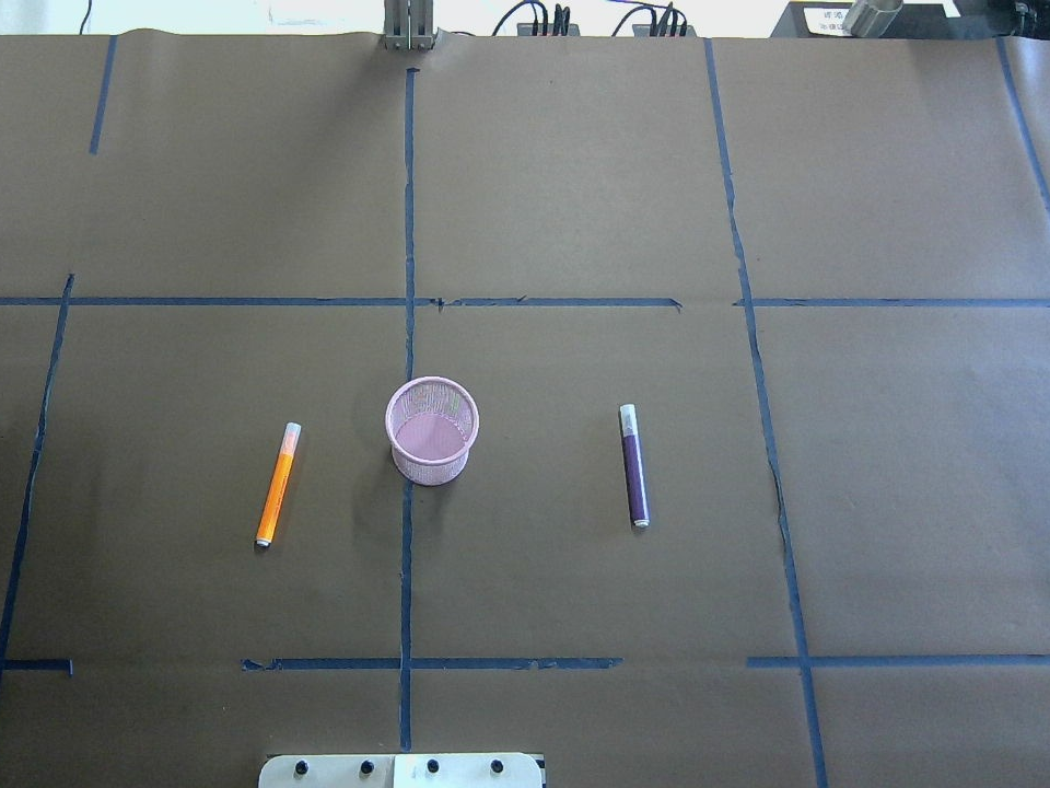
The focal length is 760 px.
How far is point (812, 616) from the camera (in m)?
0.78
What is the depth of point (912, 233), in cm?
93.9
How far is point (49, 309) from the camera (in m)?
0.89
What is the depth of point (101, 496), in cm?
81.6
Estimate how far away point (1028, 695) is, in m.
0.76
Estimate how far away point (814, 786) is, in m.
0.72
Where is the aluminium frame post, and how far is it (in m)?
(409, 24), 0.989 m
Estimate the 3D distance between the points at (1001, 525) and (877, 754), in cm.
28.4
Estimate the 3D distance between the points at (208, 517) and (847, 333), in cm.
75.2
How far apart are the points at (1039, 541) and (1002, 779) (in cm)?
24.7
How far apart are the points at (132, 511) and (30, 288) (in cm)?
30.6
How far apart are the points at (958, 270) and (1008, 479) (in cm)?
25.9
